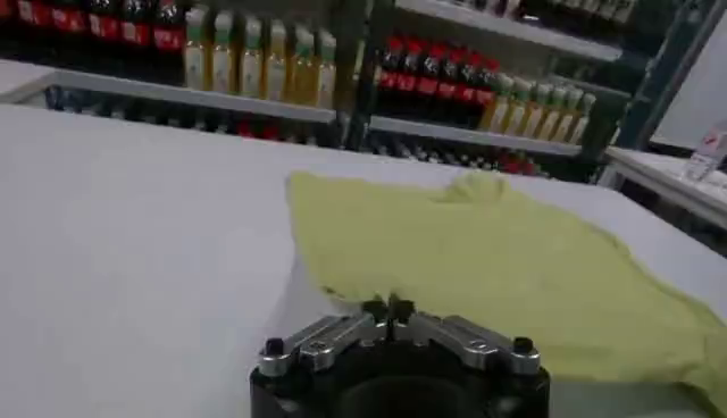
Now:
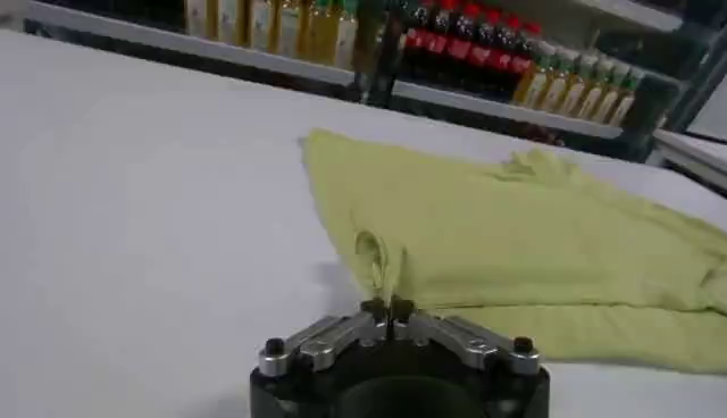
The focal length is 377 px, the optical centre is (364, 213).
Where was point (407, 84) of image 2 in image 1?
[382, 119]
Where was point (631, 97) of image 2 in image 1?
[585, 118]
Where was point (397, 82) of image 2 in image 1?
[373, 118]
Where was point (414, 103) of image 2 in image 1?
[390, 135]
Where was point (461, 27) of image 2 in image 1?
[428, 67]
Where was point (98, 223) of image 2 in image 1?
[151, 261]
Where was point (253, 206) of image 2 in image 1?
[253, 242]
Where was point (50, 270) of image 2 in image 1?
[128, 293]
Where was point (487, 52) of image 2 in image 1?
[453, 87]
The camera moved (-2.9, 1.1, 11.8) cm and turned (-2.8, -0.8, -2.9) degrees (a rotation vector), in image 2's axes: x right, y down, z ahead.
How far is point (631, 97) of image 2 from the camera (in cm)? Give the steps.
Match in image 1: (585, 118)
Lens distortion: small
Corrected for the turn = (585, 118) rotated by (2.8, 0.8, 2.9) degrees = (600, 109)
Shift in x = 600 - 631 = -31 px
Pixels from centre = 600 - 364 = 236 px
Depth = (focal length × move right - pixels from centre × move ahead) / shift = (377 × (-2.9) - 236 × 11.8) / (-31) = (-1093.3 - 2784.8) / (-31) = -3878.1 / (-31) = 125.1 cm
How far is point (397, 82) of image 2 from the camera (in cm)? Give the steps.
Match in image 1: (373, 118)
Lens distortion: small
Corrected for the turn = (373, 118) rotated by (2.8, 0.8, 2.9) degrees = (384, 99)
Shift in y = 99 - 82 = 17 px
Pixels from centre = 99 - 213 = -114 px
Depth = (focal length × move down - pixels from centre × move ahead) / shift = (377 × 1.1 - (-114) × 11.8) / 17 = (414.7 - (-1345.2)) / 17 = 1759.9 / 17 = 103.5 cm
